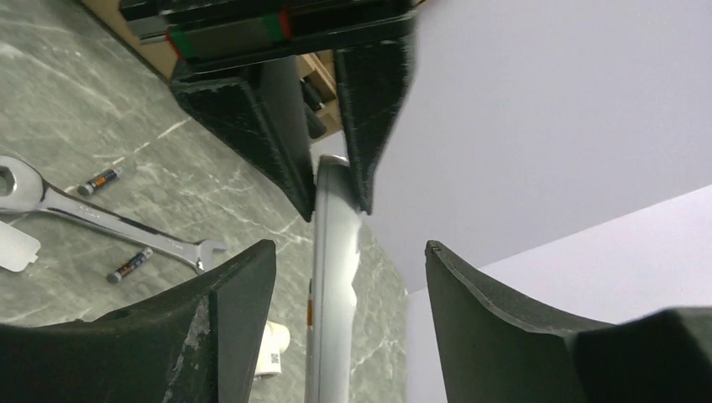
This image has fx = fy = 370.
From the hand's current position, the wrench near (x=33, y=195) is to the left.
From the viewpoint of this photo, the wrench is 10.1 inches away.
